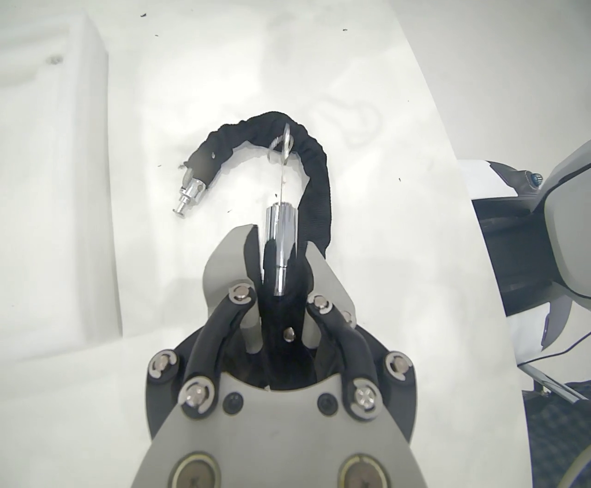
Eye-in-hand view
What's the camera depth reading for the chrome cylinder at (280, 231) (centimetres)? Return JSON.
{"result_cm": 11.3}

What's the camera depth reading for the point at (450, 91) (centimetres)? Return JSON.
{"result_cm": 118.8}

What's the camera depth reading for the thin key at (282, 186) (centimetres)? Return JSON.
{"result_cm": 21.7}

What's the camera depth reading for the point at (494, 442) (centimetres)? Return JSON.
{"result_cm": 18.8}

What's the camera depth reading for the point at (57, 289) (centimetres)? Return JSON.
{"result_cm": 13.2}

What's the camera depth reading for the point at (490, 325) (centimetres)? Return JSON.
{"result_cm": 21.7}

